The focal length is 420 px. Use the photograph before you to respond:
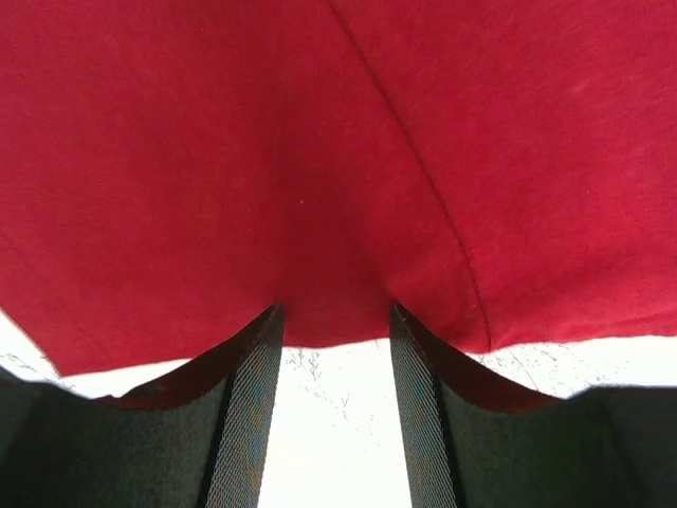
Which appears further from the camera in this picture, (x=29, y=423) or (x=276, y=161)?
(x=276, y=161)

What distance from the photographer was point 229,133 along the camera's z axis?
0.373 ft

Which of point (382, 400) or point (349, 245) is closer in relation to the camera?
point (349, 245)

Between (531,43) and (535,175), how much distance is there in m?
0.036

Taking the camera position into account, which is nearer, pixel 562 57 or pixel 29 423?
pixel 29 423

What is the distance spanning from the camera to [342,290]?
5.80 inches

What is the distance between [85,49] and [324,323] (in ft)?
0.363

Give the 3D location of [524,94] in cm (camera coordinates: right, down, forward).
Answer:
(4.8, -4.2, 10.6)

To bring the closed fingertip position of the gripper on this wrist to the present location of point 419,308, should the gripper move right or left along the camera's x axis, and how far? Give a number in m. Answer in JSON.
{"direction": "right", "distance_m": 0.030}

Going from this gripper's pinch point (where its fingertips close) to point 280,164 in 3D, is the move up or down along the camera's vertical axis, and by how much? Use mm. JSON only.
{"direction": "up", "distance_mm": 46}

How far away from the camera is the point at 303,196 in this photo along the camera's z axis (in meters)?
0.126

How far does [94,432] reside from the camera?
0.041m

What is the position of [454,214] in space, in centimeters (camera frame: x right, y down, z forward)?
(3.5, -1.4, 12.7)

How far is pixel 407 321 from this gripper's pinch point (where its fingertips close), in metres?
0.034

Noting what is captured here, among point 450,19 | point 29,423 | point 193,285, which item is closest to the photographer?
point 29,423

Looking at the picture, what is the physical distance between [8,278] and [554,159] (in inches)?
7.36

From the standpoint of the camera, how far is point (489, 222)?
0.128 m

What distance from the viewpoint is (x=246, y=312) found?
155 millimetres

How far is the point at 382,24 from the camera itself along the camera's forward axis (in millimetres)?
99

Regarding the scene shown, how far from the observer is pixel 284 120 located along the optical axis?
0.111 metres

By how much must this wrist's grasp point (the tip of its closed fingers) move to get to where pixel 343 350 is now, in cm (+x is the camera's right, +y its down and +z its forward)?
(0.3, 1.8, 1.8)

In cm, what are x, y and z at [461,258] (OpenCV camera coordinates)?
(4.0, 0.0, 13.7)

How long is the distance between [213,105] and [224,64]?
0.011 m

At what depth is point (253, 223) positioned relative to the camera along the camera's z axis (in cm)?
13.2

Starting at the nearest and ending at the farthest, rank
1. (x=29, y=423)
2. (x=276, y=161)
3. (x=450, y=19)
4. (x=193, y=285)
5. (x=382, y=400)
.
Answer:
(x=29, y=423) → (x=450, y=19) → (x=276, y=161) → (x=193, y=285) → (x=382, y=400)

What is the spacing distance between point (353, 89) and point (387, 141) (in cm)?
1.7

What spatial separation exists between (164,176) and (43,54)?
0.040 meters
